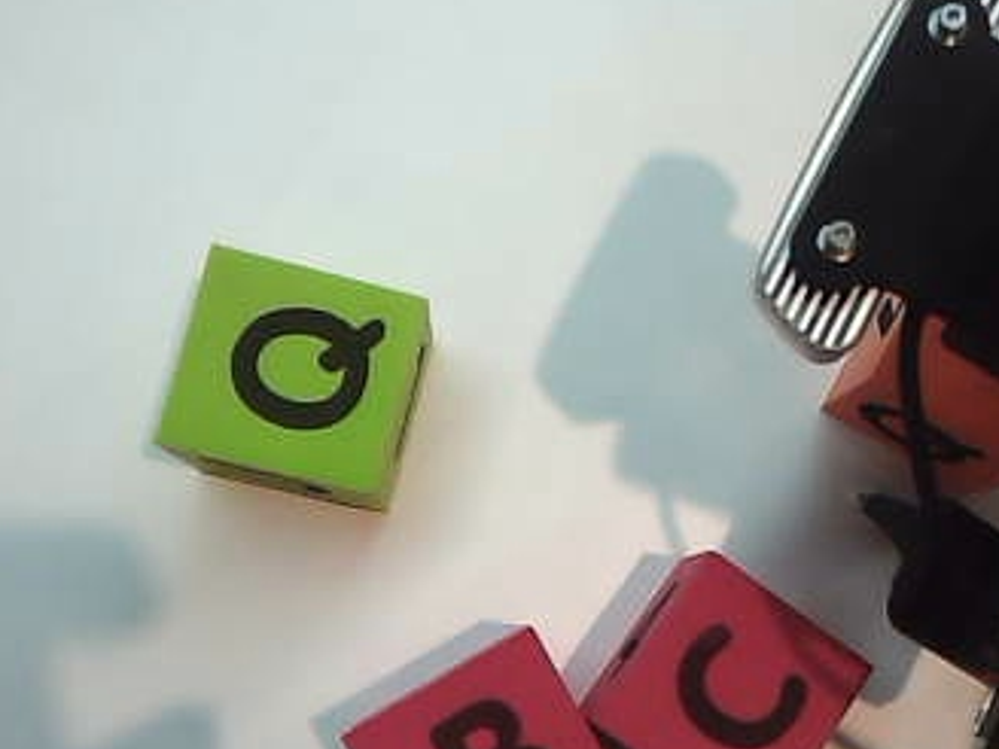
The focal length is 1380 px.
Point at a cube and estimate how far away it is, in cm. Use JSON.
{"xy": [293, 391], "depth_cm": 32.6}
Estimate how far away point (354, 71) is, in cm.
38.9
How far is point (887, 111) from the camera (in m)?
0.241
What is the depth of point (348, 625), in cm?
36.9
